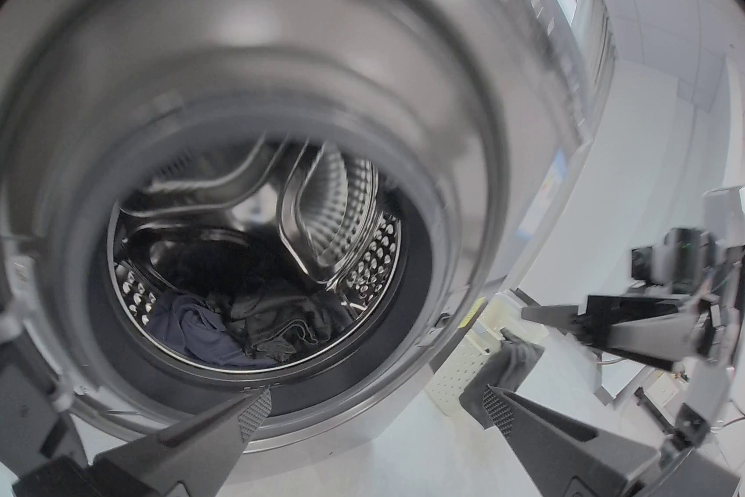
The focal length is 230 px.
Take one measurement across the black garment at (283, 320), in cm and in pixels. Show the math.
Physical span ~ 11.8 cm
Edge pixels: (273, 279), (293, 356)
Apparent span = sqrt((293 - 273)**2 + (356 - 279)**2) = 80 px
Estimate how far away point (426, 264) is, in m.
0.212
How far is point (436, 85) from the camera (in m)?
0.106
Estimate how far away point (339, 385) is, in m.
0.281
